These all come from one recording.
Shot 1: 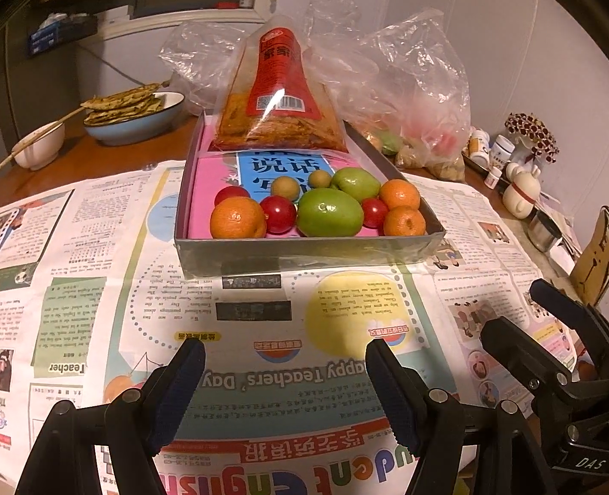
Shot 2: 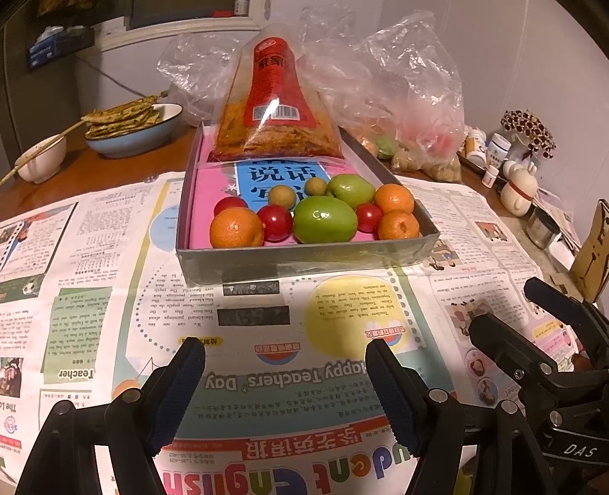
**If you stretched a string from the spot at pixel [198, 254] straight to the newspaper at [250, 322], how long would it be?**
About 6.0 centimetres apart.

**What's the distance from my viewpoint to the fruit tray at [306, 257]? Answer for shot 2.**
Maybe 19.6 centimetres.

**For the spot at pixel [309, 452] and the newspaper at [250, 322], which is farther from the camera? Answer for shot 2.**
Looks like the newspaper at [250, 322].

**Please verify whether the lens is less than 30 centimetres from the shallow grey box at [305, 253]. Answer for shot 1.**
yep

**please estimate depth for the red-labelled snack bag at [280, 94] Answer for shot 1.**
It's about 29.2 centimetres away.

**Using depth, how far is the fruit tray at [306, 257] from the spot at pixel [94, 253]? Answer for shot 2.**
Around 20.3 centimetres.

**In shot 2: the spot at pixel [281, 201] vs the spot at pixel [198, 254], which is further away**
The spot at pixel [281, 201], I'd say.

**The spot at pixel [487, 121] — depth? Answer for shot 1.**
66.5 centimetres or so.

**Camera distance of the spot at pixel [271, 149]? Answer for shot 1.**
About 31.9 centimetres from the camera.

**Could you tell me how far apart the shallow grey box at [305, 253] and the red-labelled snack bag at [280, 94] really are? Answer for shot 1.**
roughly 22.5 centimetres

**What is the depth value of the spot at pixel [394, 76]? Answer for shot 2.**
Roughly 30.9 centimetres.

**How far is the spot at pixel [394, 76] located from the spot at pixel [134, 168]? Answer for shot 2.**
Around 39.5 centimetres, point to point.

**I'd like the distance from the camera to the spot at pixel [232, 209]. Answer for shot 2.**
I'd estimate 18.7 centimetres.

